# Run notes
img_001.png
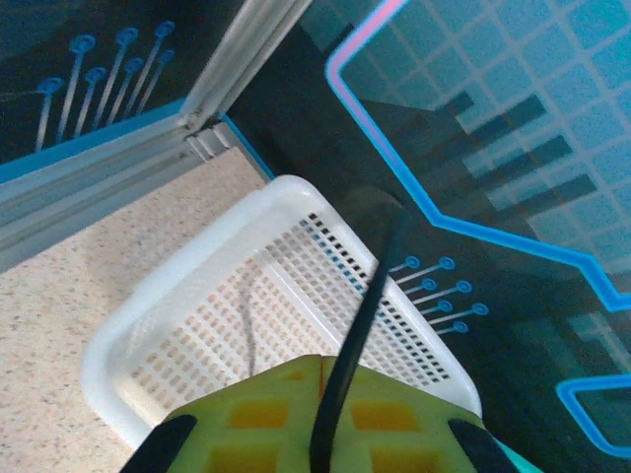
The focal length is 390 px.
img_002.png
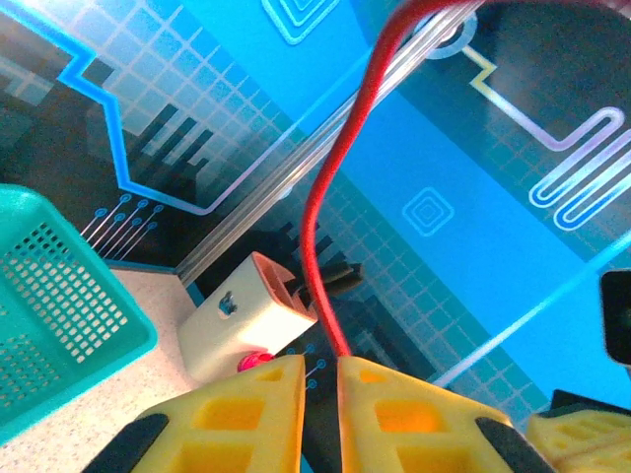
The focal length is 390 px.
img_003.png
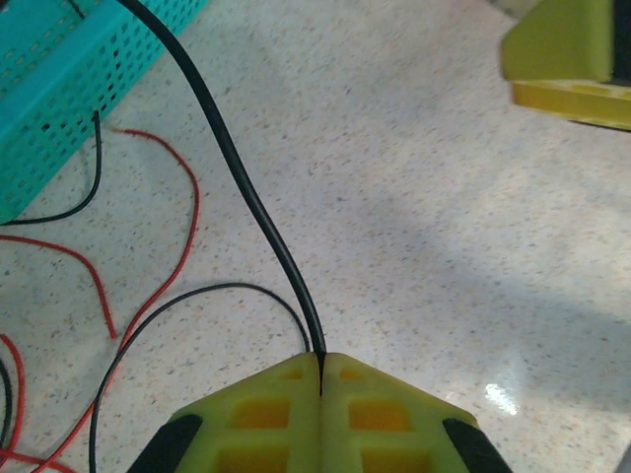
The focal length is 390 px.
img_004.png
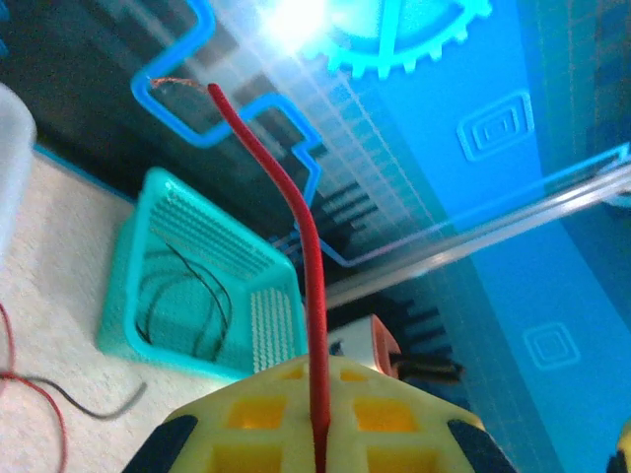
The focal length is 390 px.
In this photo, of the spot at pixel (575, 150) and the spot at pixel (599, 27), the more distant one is the spot at pixel (575, 150).
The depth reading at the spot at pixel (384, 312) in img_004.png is 90.9 cm.
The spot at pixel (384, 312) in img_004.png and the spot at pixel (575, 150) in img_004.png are 50.8 cm apart.
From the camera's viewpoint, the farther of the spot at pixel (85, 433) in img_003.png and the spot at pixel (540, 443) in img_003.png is the spot at pixel (540, 443) in img_003.png.
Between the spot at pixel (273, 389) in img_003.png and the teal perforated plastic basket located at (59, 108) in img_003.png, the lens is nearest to the spot at pixel (273, 389) in img_003.png.
